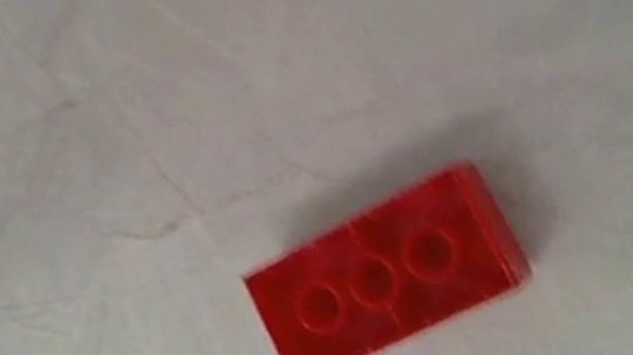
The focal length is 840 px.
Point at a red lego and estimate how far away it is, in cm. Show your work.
Position in the image: (433, 253)
Opposite edges: (270, 334), (501, 218)
Span in pixels = sqrt((501 - 270)^2 + (334 - 218)^2) = 258 px
Physical span: about 6.5 cm
Depth = focal length * physical span / span in pixels = 840 * 6.5 / 258 = 21.2 cm
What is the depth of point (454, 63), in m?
0.217
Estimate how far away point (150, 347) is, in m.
0.260
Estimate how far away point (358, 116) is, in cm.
22.9
